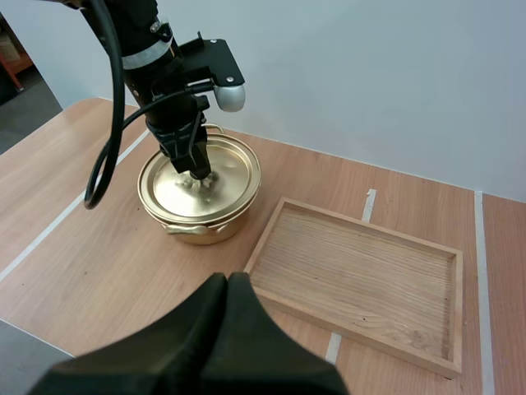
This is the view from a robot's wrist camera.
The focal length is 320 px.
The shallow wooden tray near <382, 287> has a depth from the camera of 16 inches.
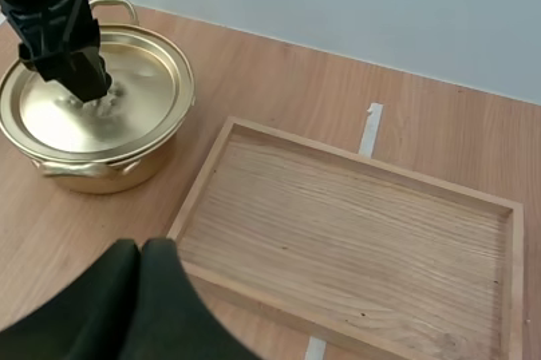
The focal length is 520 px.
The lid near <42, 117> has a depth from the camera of 17 inches.
